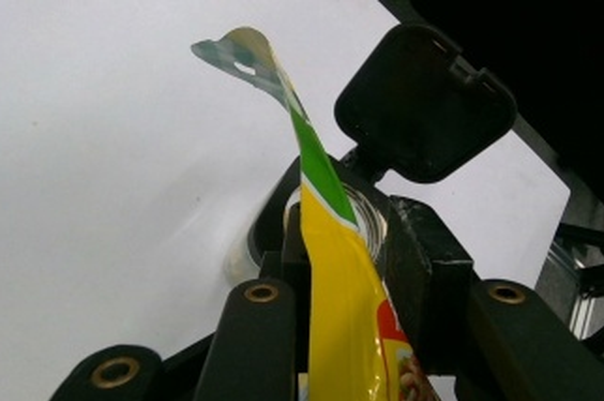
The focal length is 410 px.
Operator: Is the lid small enough across to fit a 4 cm opening? Write 1 for yes and 0 for no.
Robot: 0
